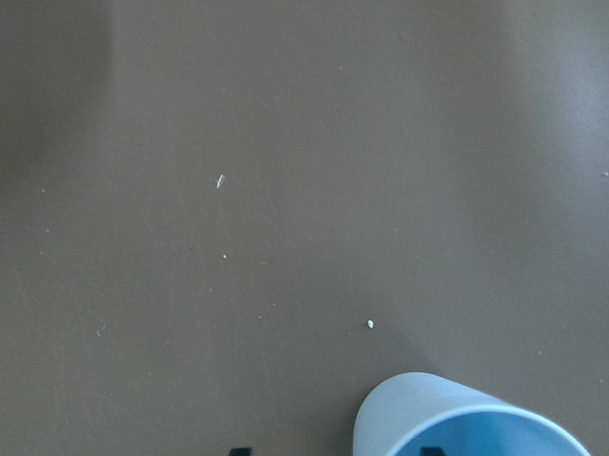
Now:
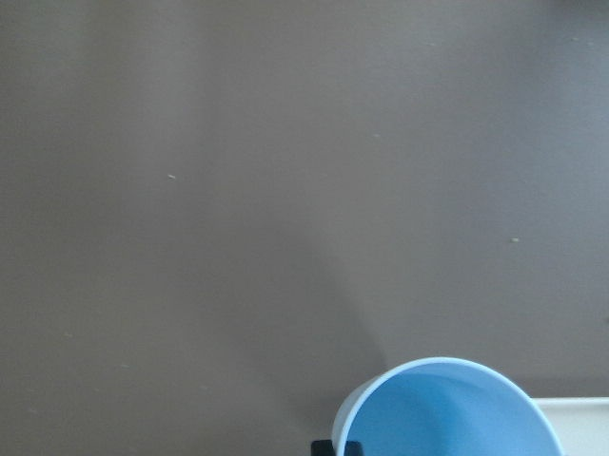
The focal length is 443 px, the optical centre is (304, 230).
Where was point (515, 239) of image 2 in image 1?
out of view
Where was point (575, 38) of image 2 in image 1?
out of view
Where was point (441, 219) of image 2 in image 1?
out of view
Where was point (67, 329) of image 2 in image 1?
out of view
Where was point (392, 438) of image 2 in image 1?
out of view
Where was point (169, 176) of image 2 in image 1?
out of view
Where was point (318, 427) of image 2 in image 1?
out of view
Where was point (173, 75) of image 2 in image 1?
out of view
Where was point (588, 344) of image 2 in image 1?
out of view
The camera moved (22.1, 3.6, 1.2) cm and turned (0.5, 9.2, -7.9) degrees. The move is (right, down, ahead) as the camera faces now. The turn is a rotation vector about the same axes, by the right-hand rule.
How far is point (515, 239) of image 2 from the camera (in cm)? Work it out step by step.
Match in image 1: out of view, so can't triangulate
Depth by eye ~ 27.1 cm
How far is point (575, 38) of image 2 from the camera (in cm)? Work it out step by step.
Match in image 1: out of view, so can't triangulate
Depth by eye ~ 29.4 cm
